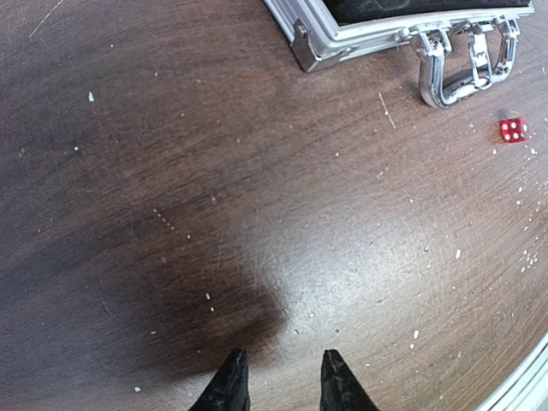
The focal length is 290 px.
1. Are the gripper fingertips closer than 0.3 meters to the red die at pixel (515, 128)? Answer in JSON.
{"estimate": true}
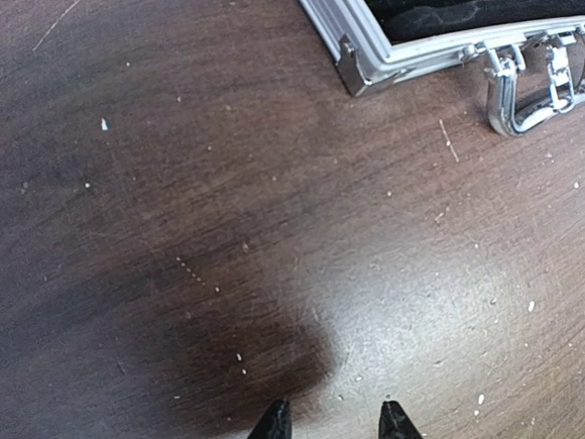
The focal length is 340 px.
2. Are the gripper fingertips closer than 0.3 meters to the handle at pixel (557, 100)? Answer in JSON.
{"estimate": true}
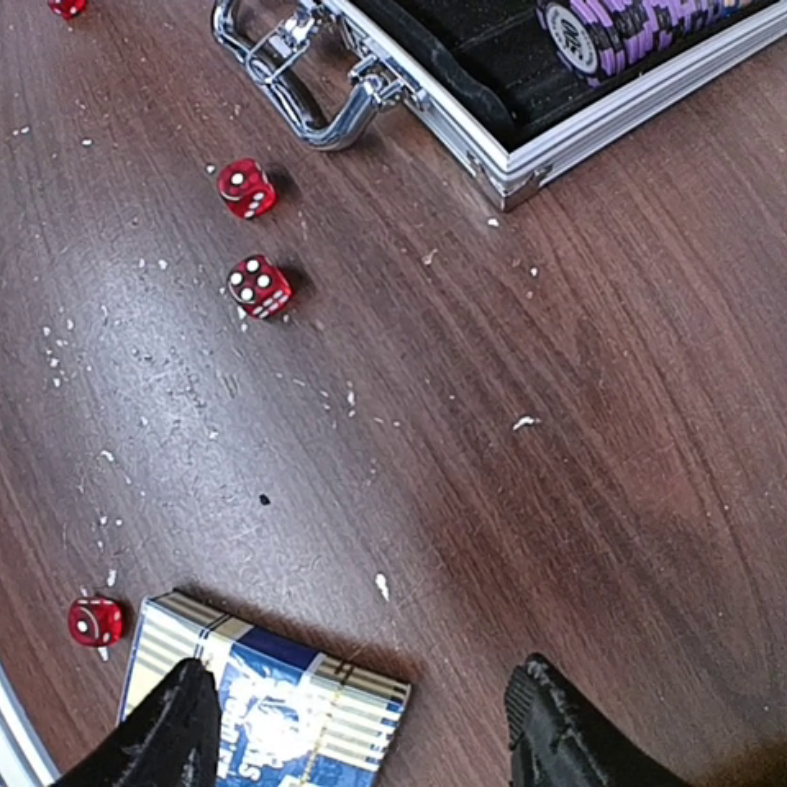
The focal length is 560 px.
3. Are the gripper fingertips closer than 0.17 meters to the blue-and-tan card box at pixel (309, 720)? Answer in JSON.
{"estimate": true}
